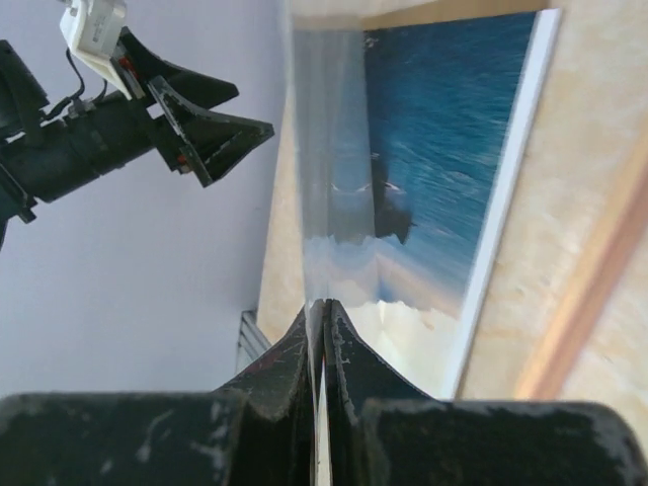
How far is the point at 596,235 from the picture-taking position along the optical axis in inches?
11.73

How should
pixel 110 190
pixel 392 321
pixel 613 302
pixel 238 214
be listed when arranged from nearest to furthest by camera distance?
pixel 613 302 → pixel 392 321 → pixel 110 190 → pixel 238 214

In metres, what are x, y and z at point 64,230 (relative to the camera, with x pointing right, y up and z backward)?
(-0.393, 0.019, -0.668)

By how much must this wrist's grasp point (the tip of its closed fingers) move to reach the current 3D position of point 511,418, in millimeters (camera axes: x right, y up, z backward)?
(14, 8, 117)

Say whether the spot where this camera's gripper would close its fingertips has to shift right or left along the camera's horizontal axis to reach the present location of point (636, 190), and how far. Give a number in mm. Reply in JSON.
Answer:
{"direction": "right", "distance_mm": 203}

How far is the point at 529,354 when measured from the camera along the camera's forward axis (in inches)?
13.50

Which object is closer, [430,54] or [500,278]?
[500,278]

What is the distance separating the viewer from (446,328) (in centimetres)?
41.4

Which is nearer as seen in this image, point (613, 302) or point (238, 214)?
point (613, 302)

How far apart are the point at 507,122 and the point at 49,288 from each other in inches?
27.05

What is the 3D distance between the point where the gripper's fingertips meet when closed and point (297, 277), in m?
0.531

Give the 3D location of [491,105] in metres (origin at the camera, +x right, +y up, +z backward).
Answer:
(0.142, 0.116, -0.367)

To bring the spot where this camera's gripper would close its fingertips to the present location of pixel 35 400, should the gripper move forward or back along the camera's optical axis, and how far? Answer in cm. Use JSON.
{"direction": "back", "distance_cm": 11.5}

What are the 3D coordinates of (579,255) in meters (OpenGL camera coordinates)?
(0.184, -0.009, -0.308)

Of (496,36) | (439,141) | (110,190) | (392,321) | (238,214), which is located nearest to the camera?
(496,36)

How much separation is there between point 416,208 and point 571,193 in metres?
0.159

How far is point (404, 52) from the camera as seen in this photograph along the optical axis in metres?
0.459

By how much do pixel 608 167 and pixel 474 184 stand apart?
0.364 ft

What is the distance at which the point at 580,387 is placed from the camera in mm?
308

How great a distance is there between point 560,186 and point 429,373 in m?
0.217

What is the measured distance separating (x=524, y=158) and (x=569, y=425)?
13.87 inches

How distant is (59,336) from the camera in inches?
28.22

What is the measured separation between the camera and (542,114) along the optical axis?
12.99 inches

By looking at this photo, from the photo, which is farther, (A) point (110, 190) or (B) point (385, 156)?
(A) point (110, 190)

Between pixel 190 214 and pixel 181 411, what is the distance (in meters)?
0.755

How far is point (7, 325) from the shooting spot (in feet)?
2.208

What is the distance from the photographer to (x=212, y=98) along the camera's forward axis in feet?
1.516
